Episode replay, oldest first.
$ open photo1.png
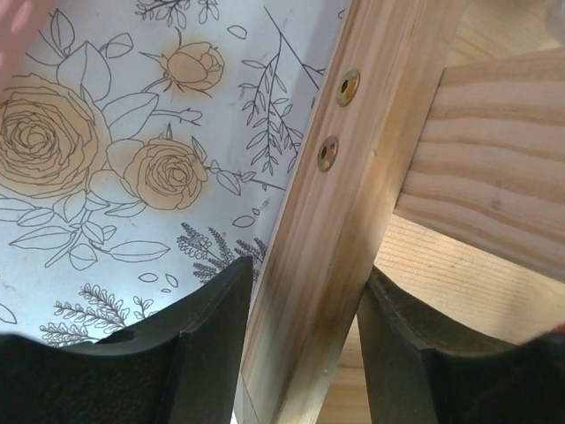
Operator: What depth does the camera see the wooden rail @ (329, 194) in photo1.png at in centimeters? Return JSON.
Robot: {"result_cm": 11.9}
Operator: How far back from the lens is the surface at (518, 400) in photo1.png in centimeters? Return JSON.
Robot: {"result_cm": 3.9}
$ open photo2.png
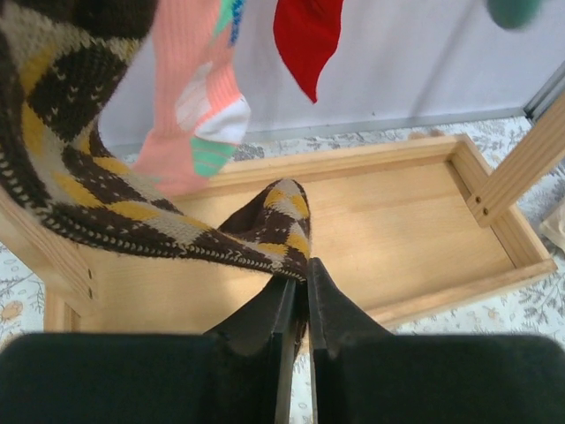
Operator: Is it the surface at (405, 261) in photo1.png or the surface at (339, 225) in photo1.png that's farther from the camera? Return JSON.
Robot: {"result": "surface at (405, 261) in photo1.png"}
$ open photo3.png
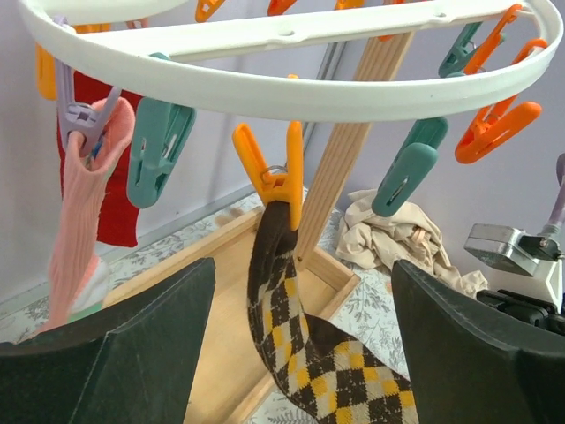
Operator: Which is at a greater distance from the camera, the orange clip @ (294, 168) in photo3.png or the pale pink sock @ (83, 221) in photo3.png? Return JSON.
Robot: {"result": "pale pink sock"}
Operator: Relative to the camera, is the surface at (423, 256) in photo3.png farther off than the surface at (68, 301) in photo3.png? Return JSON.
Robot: {"result": true}
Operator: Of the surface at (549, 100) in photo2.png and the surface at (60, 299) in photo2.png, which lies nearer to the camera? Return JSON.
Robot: {"result": "surface at (60, 299) in photo2.png"}
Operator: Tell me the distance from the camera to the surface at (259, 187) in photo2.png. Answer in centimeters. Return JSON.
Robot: {"result_cm": 51.7}
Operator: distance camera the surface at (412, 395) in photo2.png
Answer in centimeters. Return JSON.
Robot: {"result_cm": 3.0}
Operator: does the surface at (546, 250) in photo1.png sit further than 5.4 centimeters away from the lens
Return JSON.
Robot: {"result": true}
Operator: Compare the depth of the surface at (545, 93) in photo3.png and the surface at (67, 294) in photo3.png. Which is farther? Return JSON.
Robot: {"result": "surface at (545, 93) in photo3.png"}
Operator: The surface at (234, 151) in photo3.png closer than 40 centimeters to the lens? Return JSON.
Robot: {"result": false}
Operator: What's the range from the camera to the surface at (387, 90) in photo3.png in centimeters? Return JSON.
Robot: {"result_cm": 14.3}
